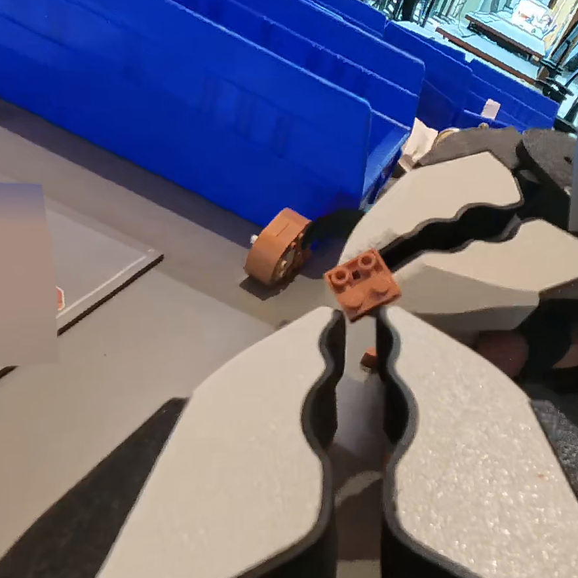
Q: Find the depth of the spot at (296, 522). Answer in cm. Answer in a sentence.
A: The camera's distance to the spot at (296, 522) comes out to 6.9cm.
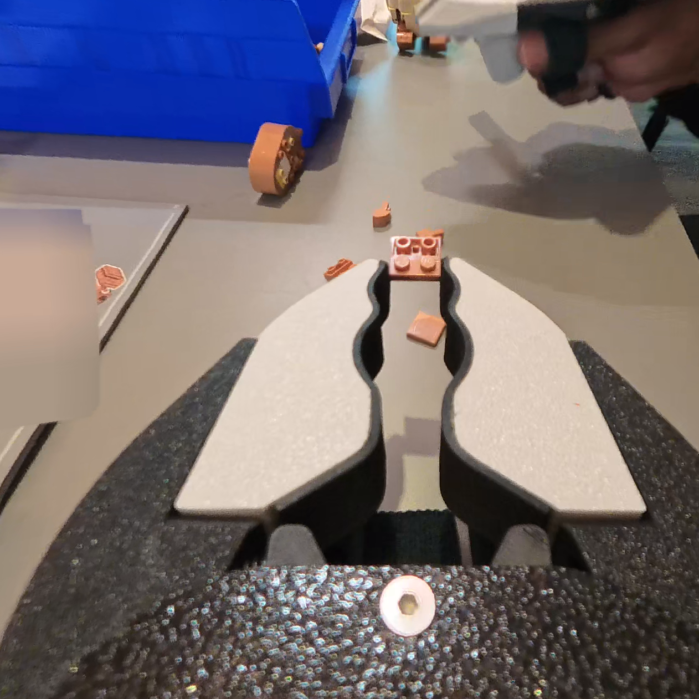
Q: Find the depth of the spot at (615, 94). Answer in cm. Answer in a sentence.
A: The camera's distance to the spot at (615, 94) comes out to 26.3cm.
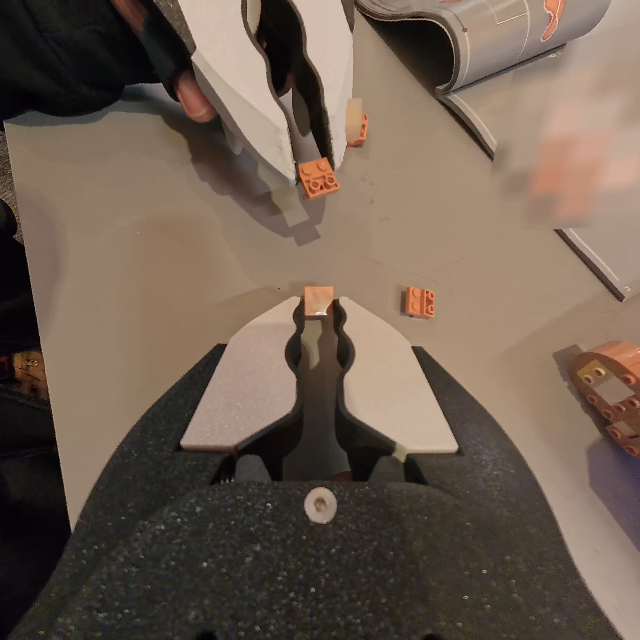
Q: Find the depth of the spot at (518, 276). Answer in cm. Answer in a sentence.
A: The camera's distance to the spot at (518, 276) comes out to 16.7cm.
